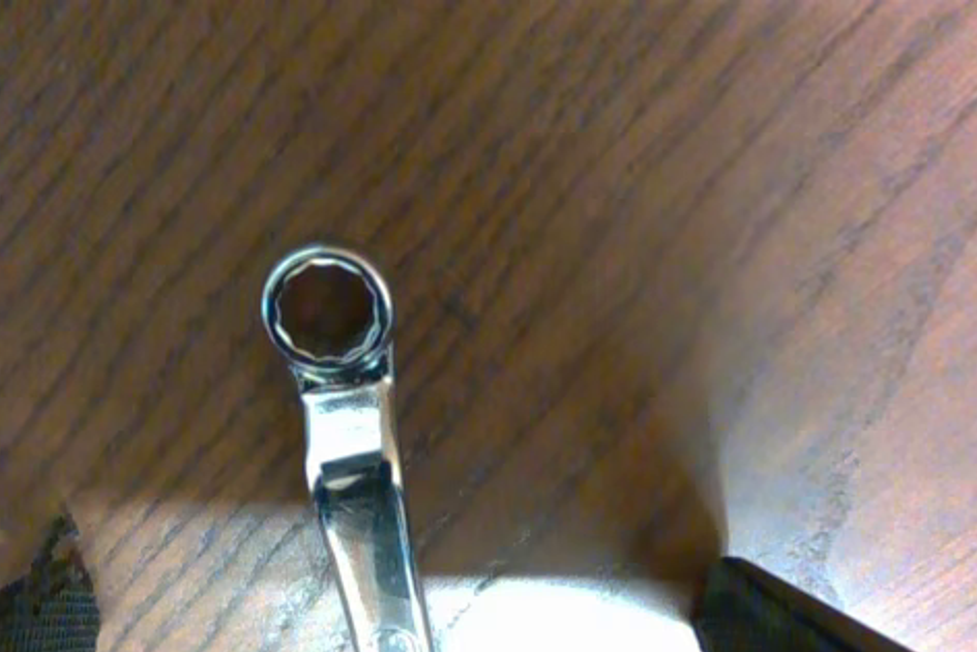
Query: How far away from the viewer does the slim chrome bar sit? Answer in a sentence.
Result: The distance between the camera and the slim chrome bar comes out to 86 mm.
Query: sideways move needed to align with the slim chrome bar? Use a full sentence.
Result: Measured sideways from the fingers, the position of the slim chrome bar is 8 mm to the left.
